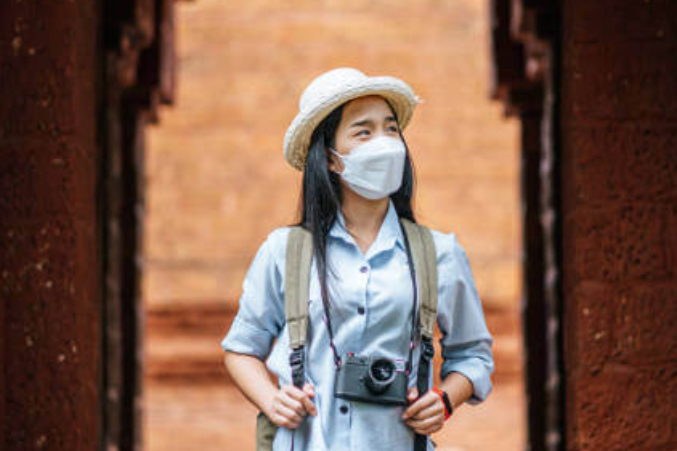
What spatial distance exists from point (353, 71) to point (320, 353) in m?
0.81

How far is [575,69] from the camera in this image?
38.2 feet

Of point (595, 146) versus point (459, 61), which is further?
point (459, 61)

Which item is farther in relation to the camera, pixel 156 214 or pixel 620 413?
pixel 156 214

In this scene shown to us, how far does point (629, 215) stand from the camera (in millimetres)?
11398

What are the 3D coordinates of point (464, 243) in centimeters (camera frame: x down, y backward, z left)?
(24, -4004, -173)

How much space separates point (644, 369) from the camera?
11.3 metres

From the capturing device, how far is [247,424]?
34371 millimetres

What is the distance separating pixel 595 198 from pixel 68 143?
211cm

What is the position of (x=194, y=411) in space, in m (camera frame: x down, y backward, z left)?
(2.30, -36.13, 1.78)

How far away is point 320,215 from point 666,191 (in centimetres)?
378

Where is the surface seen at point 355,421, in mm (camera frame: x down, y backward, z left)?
(492, -7337, -42)

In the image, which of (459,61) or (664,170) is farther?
(459,61)

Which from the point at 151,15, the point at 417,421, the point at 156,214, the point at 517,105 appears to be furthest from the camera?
the point at 156,214

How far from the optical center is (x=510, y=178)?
1641 inches

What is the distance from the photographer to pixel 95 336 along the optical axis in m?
12.2

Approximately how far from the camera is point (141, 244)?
2018 centimetres

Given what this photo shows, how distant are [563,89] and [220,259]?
2799 centimetres

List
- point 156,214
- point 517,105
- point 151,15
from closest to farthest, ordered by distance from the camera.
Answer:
point 151,15 → point 517,105 → point 156,214

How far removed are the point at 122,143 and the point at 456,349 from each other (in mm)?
11673

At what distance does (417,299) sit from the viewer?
753 centimetres

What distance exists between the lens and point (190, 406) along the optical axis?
3675 centimetres

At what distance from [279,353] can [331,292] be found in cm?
26
